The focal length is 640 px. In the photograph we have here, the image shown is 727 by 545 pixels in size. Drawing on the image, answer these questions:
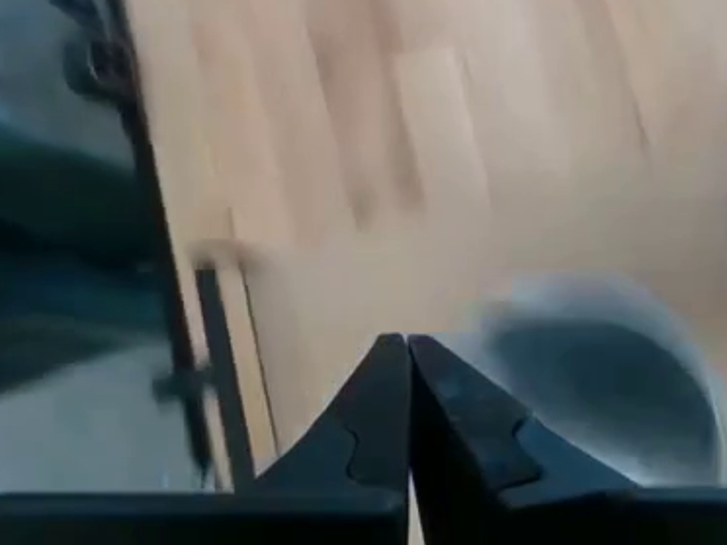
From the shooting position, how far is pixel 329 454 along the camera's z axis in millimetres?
65

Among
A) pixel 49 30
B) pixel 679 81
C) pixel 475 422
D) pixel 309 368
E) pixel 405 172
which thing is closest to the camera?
pixel 475 422

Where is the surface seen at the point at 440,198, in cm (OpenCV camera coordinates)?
(4.9, -4.7, 40.5)

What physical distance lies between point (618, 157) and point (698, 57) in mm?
69

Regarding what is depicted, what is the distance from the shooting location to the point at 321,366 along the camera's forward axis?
0.273 meters

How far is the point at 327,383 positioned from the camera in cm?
27.1

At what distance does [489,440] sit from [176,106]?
461 millimetres

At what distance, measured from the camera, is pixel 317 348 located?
275 mm

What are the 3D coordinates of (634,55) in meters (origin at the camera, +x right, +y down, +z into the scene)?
(0.157, -0.126, 0.365)

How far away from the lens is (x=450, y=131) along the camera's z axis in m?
0.403

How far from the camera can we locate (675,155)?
1.172ft

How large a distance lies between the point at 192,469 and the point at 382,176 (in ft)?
0.835

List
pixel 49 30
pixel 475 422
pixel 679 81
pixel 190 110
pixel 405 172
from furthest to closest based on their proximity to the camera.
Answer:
pixel 49 30
pixel 190 110
pixel 405 172
pixel 679 81
pixel 475 422

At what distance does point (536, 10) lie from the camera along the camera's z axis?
0.384 m

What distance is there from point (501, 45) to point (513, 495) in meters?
0.376

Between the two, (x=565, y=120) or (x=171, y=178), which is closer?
(x=565, y=120)

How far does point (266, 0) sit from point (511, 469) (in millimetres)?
451

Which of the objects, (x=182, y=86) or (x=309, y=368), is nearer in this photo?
(x=309, y=368)

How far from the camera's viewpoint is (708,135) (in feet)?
1.153

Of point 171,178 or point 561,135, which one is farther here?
point 171,178

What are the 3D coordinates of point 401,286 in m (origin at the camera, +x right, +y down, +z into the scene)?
(0.024, 0.009, 0.415)

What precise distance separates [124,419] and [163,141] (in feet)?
3.867

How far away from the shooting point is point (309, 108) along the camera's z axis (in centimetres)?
43.8
